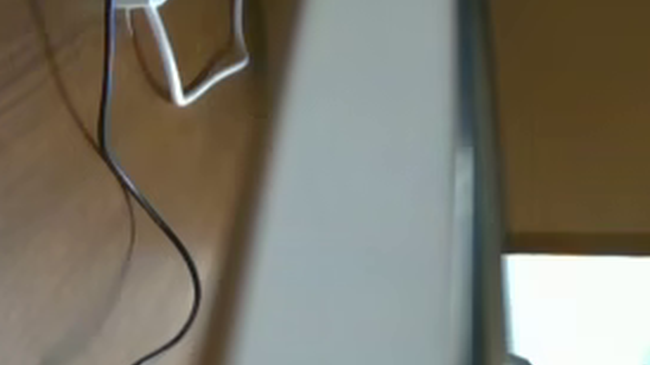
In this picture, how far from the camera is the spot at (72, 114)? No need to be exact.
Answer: 44 cm
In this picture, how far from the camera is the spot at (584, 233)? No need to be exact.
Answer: 94 cm
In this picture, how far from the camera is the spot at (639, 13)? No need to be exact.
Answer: 82 cm
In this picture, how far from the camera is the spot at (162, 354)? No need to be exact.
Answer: 54 cm
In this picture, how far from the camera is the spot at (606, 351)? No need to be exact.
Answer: 286 cm
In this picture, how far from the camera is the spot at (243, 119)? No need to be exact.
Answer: 76 cm
